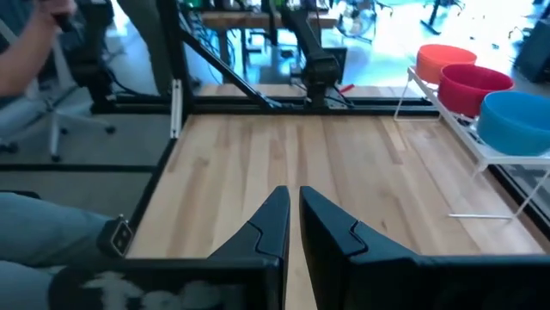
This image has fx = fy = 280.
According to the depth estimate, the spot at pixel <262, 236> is 6.7 cm from the camera.
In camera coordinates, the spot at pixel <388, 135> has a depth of 72.1 cm.
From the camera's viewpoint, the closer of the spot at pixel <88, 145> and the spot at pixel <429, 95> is the spot at pixel <429, 95>.
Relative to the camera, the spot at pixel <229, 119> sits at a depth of 78.0 cm.
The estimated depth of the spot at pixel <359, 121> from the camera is 77.2 cm.
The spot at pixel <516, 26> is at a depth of 356.9 cm.
